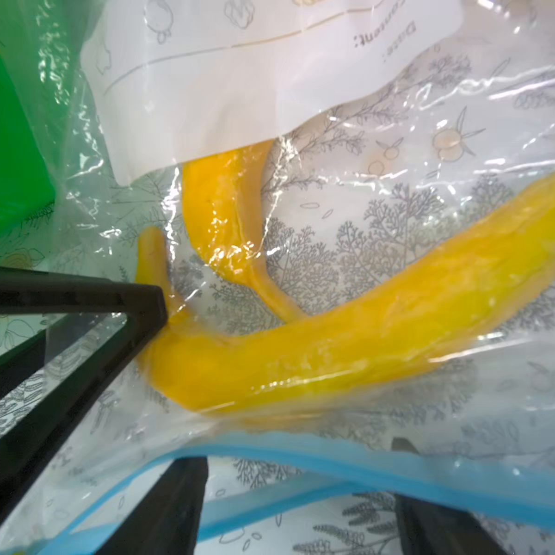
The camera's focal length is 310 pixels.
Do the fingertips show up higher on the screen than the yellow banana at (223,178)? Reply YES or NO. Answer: NO
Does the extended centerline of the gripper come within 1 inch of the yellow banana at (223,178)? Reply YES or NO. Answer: NO
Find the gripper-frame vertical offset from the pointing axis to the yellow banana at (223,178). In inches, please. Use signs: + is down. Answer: -2.6
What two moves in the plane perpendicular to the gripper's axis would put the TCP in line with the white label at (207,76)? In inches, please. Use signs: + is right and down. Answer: (-1.4, -4.0)
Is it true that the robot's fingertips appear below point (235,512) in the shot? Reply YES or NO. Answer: NO
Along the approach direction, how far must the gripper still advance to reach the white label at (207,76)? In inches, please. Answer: 3.2
